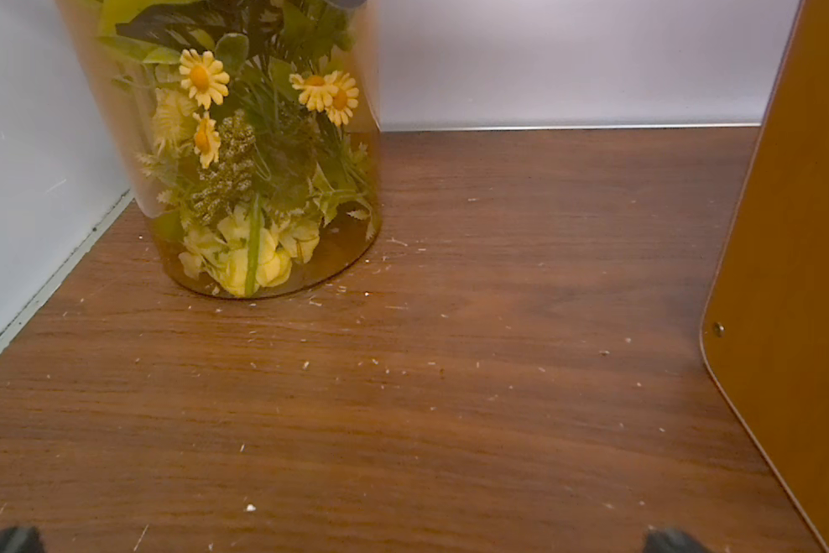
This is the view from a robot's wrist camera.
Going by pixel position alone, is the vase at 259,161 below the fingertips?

No

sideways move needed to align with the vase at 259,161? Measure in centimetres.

4.9 cm to the left

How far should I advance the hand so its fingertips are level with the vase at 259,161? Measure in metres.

Approx. 0.203 m

